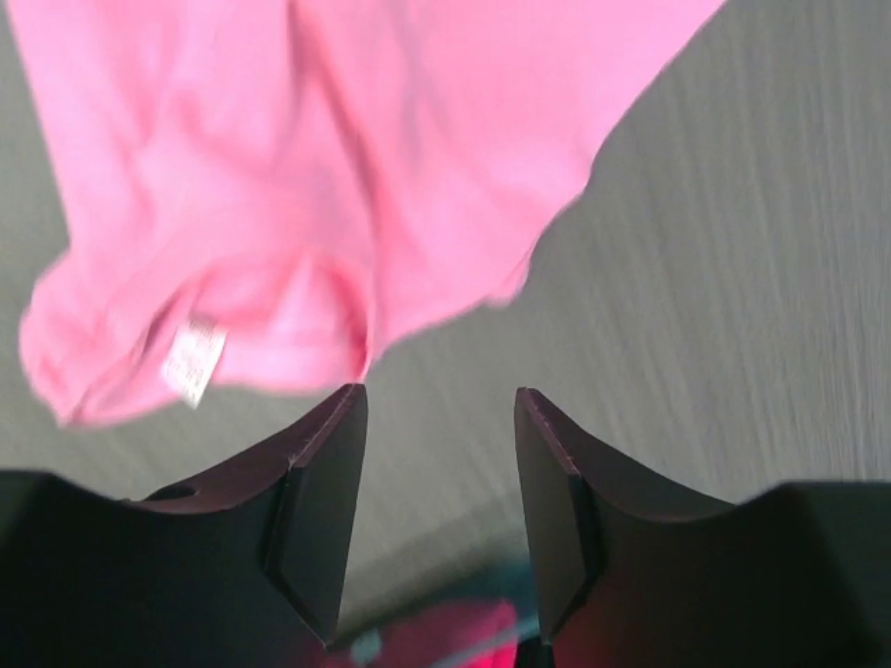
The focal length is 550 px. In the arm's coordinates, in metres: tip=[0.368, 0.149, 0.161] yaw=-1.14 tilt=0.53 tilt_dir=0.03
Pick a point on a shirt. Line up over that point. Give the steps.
Shirt: pixel (348, 153)
Going straight down, the gripper lands at: (385, 275)
Error right in the picture ≈ -0.014 m
Error up in the picture ≈ 0.056 m
Picture right, in the arm's axes = (cos(yaw), sin(yaw)) = (cos(-1.14), sin(-1.14)) = (0.418, -0.909)
Picture up, in the arm's axes = (-sin(yaw), cos(yaw)) = (0.909, 0.418)
Move = error right × picture right + error up × picture up = -0.014 × (0.418, -0.909) + 0.056 × (0.909, 0.418) = (0.045, 0.036) m
New position = tip + move = (0.368, 0.149) + (0.045, 0.036) = (0.413, 0.185) m
Distance to move = √(0.045² + 0.036²) = 0.058 m
Lined up already (within 0.02 m)? 0.058 ≥ 0.02, so no
